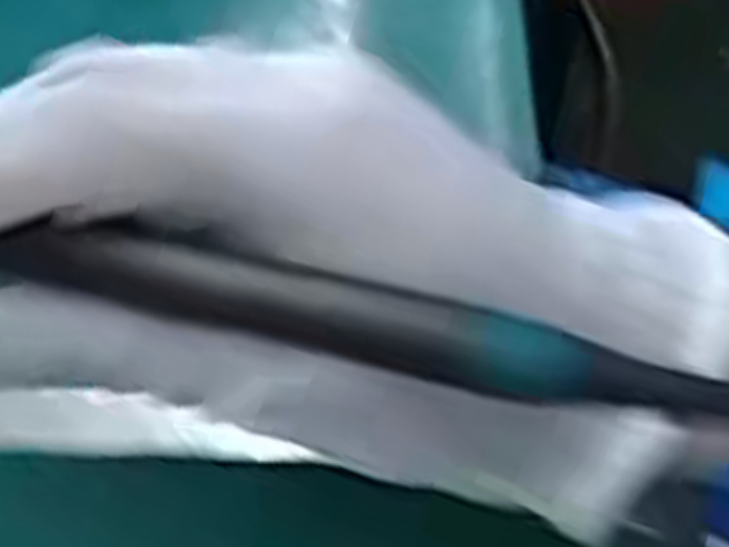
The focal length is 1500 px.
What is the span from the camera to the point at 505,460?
273mm

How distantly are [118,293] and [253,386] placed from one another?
0.094 ft

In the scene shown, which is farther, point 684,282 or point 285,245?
point 684,282

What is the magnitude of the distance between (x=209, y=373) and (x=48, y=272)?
0.108ft

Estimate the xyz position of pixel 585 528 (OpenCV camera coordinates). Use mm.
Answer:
(40, 46, 274)

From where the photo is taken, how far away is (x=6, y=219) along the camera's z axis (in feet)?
0.786

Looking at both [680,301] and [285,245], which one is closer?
[285,245]

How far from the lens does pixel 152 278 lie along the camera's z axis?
0.250 m

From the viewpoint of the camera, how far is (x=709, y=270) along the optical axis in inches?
11.49

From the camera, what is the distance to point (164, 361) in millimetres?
258

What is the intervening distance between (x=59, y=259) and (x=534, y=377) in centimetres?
8.1

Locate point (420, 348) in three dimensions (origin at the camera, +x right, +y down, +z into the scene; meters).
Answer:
(0.009, 0.012, 0.248)

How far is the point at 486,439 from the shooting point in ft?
0.891

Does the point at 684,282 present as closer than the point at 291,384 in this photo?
No

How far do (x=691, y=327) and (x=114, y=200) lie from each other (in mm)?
108

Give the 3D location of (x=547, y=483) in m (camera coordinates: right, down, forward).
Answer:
(0.033, 0.038, 0.273)

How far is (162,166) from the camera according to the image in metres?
0.243

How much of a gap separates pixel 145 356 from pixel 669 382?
0.088 meters

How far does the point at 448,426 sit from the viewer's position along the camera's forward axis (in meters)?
0.269

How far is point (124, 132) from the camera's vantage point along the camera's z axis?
24.2cm
